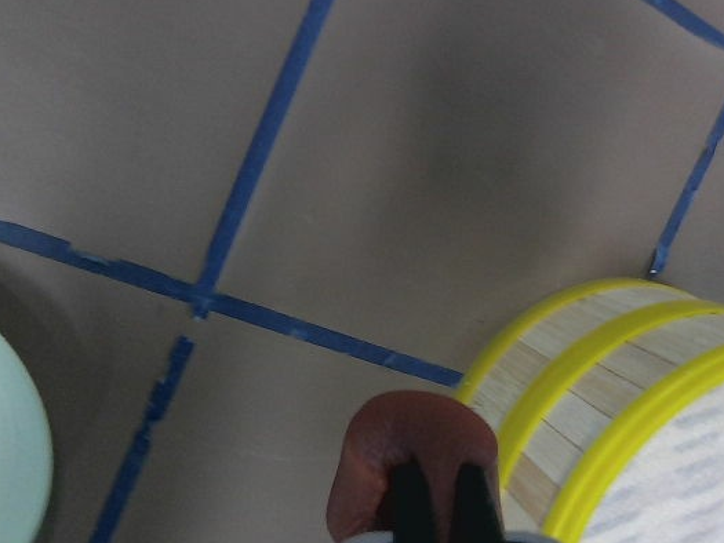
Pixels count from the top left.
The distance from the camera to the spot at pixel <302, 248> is 13.1 in.
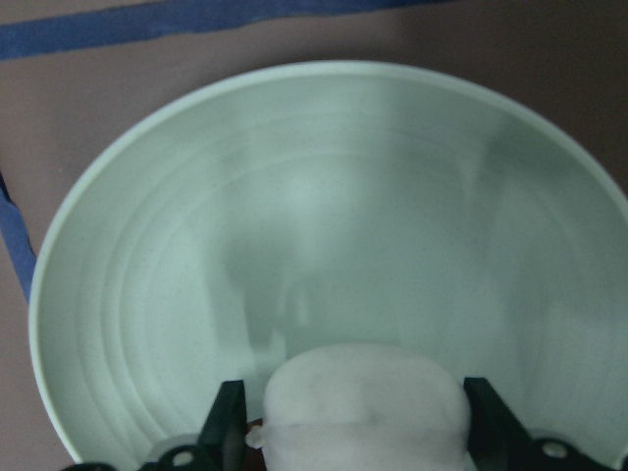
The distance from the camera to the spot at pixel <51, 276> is 5.5 in.
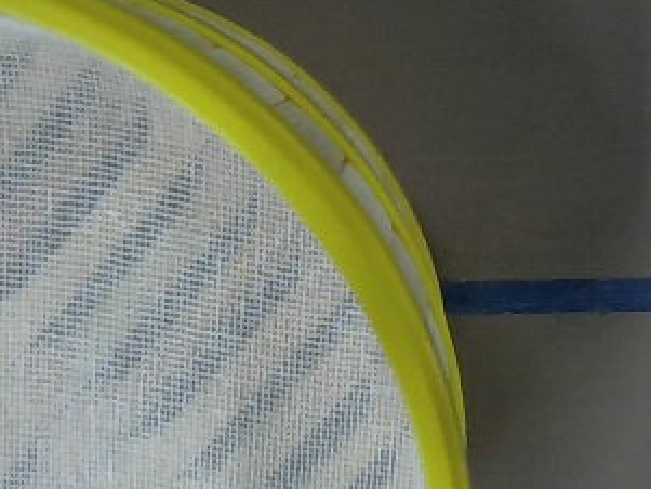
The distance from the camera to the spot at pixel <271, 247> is 7.9 in.
